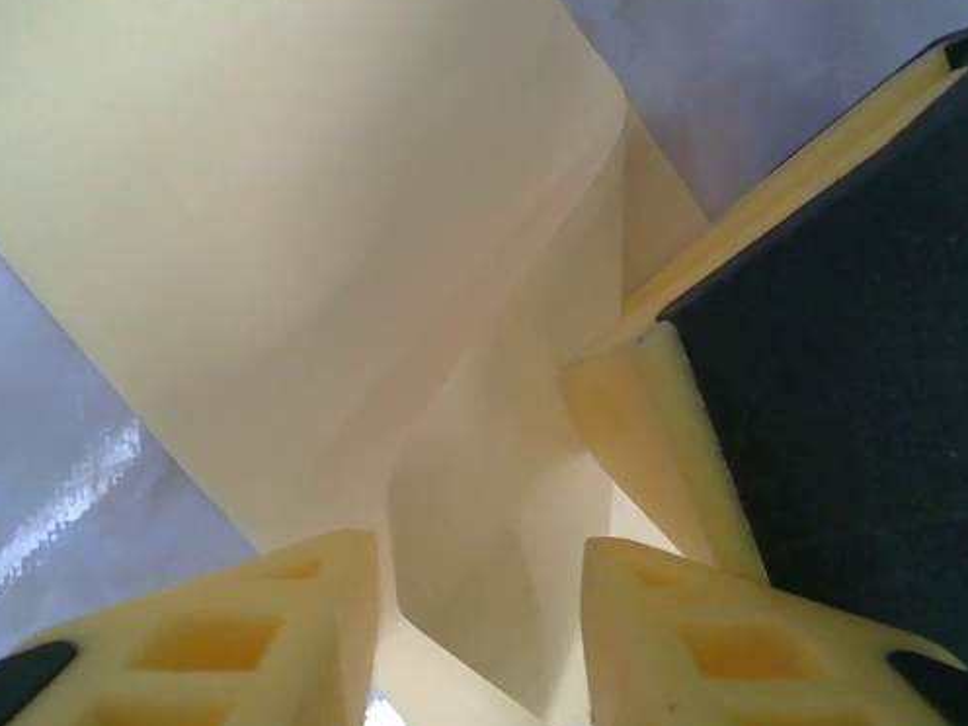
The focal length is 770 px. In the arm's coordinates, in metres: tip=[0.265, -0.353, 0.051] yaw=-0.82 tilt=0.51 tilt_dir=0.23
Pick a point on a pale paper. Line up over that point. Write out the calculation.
Pale paper: at (248, 79)
Where the gripper would land: (424, 489)
Error right in the image ≈ -0.028 m
Error up in the image ≈ 0.066 m
Image right, in the arm's axes = (cos(yaw), sin(yaw)) = (cos(-0.82), sin(-0.82)) = (0.682, -0.731)
Image up, in the arm's axes = (-sin(yaw), cos(yaw)) = (0.731, 0.682)
Move = error right × image right + error up × image up = -0.028 × (0.682, -0.731) + 0.066 × (0.731, 0.682) = (0.029, 0.065) m
New position = tip + move = (0.265, -0.353) + (0.029, 0.065) = (0.294, -0.288) m
Length of the move = √(0.029² + 0.065²) = 0.071 m
Already lined up (within 0.02 m)? 0.071 ≥ 0.02, so no
